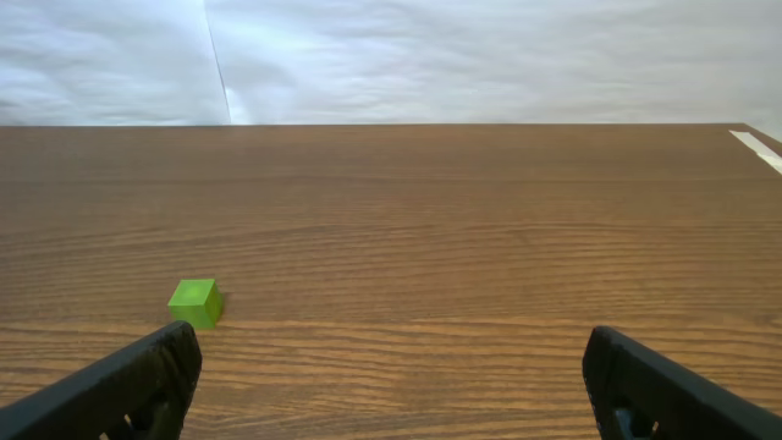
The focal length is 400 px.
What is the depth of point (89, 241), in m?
0.386
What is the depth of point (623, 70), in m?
0.570
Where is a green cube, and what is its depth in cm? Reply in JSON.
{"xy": [196, 303], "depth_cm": 28.7}
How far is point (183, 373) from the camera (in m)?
0.093
